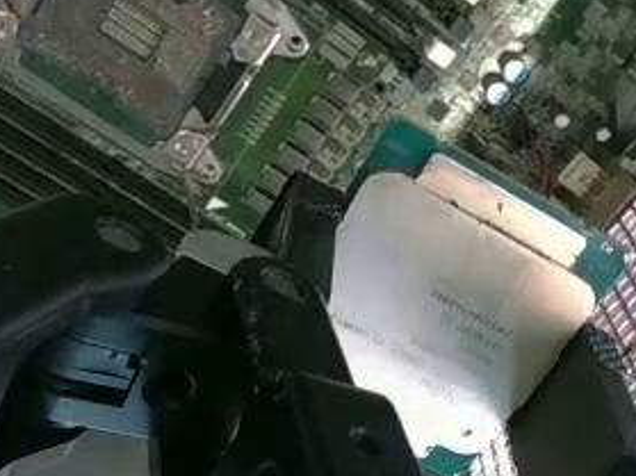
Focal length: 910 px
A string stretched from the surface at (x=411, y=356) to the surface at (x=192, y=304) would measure 0.048 m.
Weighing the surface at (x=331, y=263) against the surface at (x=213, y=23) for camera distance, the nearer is the surface at (x=331, y=263).
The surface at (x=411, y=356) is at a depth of 0.149 m.
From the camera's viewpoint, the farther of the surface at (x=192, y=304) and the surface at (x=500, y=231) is the surface at (x=500, y=231).
